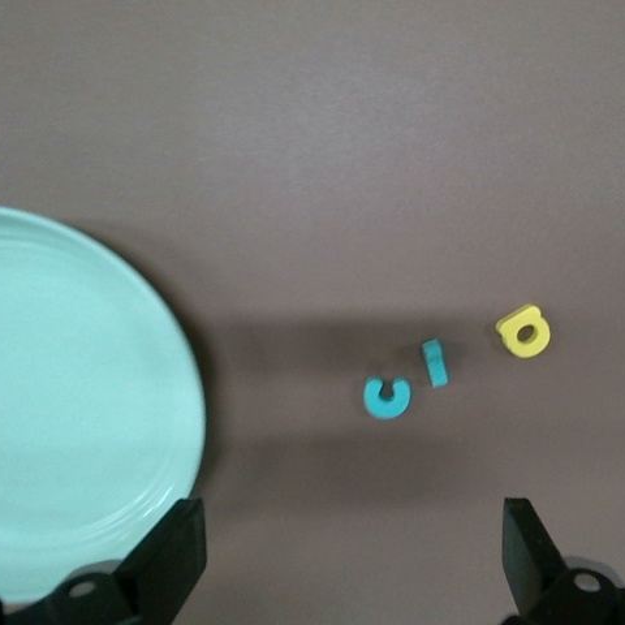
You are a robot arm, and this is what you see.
If the hand keeps moving straight where it points, how far until the fingertips are level with the green plate located at column 86, row 416 (inches)? Digits only.
3.9
how much do we translate the arm in the plane perpendicular to the gripper's axis to target the green plate located at column 86, row 416
Answer in inches. Digits only. Count left and down as positive.
5.8, -0.1
